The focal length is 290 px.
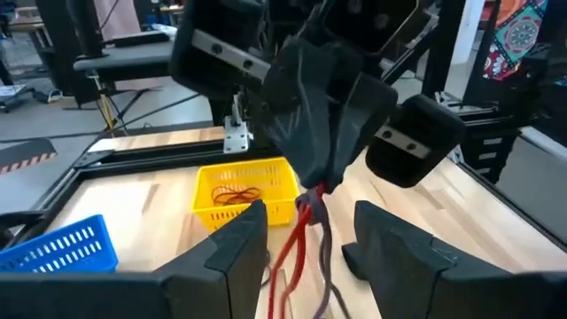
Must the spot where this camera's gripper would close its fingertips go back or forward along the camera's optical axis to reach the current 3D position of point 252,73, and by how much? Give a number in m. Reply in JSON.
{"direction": "forward", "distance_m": 0.064}

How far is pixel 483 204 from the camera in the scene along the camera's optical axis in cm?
45.2

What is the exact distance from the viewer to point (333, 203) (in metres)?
0.474

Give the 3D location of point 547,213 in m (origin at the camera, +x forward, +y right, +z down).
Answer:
(1.546, 1.421, 0.282)

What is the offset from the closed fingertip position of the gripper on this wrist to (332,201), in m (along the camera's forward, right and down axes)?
(0.367, 0.067, 0.046)

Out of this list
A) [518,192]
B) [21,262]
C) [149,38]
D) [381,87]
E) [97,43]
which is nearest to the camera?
[381,87]

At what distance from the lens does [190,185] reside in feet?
1.749

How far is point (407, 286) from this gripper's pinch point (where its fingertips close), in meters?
0.046

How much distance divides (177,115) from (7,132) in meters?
1.700

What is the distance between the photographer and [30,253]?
0.353 metres

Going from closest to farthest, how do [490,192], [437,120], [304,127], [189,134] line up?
[304,127] → [437,120] → [490,192] → [189,134]

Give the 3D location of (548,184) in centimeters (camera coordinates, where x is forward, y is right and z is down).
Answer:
(175.3, 162.3, 14.0)

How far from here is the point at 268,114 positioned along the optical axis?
171mm

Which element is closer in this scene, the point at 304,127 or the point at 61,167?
the point at 304,127

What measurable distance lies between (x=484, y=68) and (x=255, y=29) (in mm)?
3206

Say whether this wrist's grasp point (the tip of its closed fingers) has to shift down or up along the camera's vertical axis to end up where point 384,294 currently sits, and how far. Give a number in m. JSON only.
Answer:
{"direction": "down", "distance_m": 0.019}

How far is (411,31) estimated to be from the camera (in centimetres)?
16.8

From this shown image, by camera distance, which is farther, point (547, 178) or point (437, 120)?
point (547, 178)

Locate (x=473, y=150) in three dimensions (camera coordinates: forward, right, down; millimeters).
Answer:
(667, 439, -28)

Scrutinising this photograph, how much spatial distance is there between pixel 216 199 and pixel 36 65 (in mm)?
5388

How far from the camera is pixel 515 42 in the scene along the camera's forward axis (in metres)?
2.299

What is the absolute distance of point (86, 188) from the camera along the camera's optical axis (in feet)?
1.765

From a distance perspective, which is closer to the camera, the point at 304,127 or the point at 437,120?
the point at 304,127

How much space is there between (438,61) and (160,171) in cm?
59.3

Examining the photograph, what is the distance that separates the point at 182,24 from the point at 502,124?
742 millimetres

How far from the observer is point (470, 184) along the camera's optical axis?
49.6 centimetres

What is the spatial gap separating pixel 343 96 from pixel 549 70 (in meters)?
0.698
